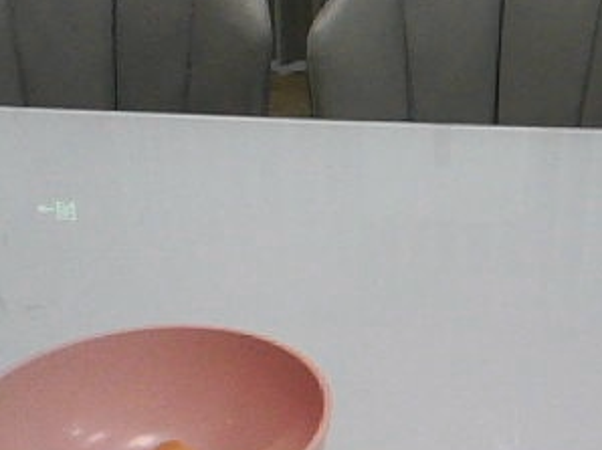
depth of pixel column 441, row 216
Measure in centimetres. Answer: Around 70.1 centimetres.
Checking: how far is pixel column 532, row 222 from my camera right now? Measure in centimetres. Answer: It's about 69.0 centimetres away.
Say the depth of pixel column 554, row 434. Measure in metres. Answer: It's 0.448 metres away.
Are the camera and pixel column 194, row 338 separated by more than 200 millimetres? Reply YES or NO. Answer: YES
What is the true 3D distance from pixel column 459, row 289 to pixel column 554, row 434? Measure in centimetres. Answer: Estimated: 15.8 centimetres.
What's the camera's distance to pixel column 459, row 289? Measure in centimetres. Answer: It's 59.3 centimetres away.
